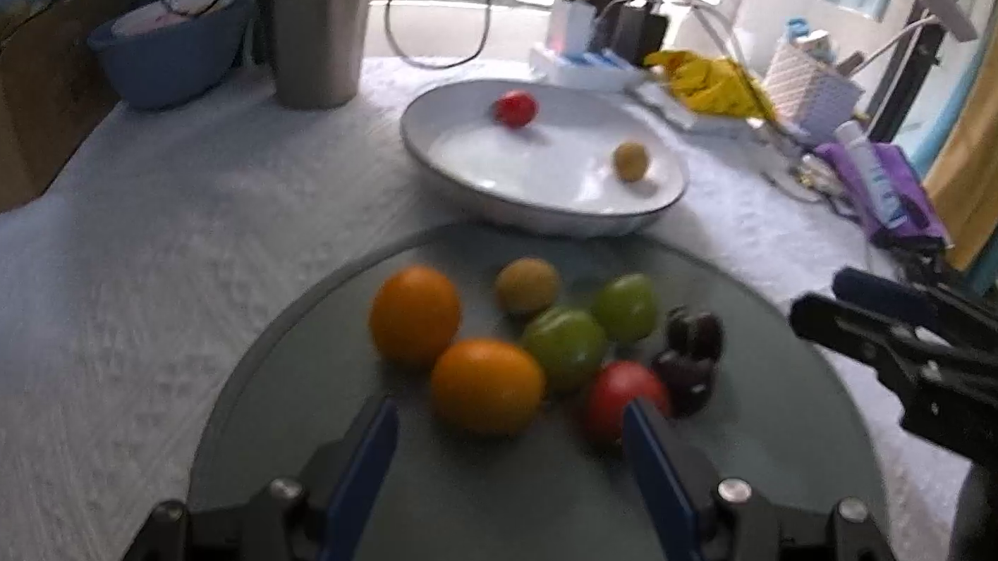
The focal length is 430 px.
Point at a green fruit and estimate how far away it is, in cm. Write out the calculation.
Position in the image: (623, 307)
Endpoints: (613, 280), (642, 338)
Span in pixels = √((642 - 613)² + (338 - 280)²) = 65 px
Actual span ≈ 2.7 cm
Depth = focal length × actual span / span in pixels = 430 × 2.7 / 65 = 17.9 cm
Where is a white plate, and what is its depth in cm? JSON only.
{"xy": [545, 177], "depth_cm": 25.7}
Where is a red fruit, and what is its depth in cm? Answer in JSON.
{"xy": [623, 380], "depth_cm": 14.3}
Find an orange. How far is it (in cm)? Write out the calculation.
Position in the image: (487, 387)
Endpoints: (433, 370), (540, 403)
Span in pixels = √((540 - 433)² + (403 - 370)²) = 112 px
Actual span ≈ 3.6 cm
Depth = focal length × actual span / span in pixels = 430 × 3.6 / 112 = 13.8 cm
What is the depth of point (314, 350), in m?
0.158
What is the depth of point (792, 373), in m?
0.191
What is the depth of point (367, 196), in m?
0.227
